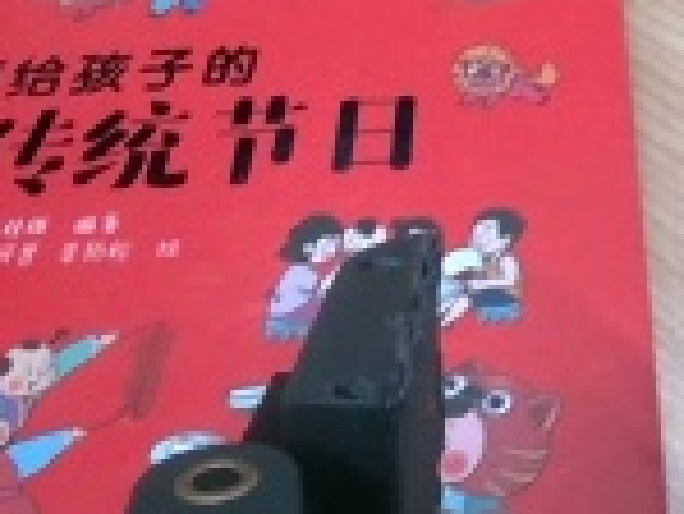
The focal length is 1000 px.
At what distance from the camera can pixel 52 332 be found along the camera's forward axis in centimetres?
14.8

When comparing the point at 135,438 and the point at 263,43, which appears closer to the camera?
the point at 135,438

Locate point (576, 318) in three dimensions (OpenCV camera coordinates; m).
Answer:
(0.032, 0.008, 0.131)

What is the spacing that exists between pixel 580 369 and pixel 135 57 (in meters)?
0.097

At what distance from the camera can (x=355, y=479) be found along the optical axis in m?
0.071

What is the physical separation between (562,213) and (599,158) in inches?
0.45

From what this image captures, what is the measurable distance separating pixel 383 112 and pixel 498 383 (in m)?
0.053

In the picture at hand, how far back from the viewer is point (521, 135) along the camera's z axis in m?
0.151

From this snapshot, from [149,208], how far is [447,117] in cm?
4.7

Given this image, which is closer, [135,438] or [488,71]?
[135,438]

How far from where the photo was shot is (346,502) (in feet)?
0.237

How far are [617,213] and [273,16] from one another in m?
0.073

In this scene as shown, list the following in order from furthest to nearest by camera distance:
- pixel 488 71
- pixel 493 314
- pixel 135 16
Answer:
pixel 135 16 > pixel 488 71 > pixel 493 314

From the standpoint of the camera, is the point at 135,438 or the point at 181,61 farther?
the point at 181,61

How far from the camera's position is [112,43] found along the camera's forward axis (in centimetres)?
18.2

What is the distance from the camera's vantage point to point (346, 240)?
14.6 cm

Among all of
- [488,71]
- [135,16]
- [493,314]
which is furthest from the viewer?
[135,16]

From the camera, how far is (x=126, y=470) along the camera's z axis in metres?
0.132

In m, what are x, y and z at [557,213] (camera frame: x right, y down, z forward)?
(0.031, -0.006, 0.141)

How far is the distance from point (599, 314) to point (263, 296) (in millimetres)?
47

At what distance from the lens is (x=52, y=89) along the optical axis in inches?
7.00

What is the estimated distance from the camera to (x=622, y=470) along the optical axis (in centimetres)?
11.7

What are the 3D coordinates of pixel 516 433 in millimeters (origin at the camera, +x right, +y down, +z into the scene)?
(22, 22, 123)
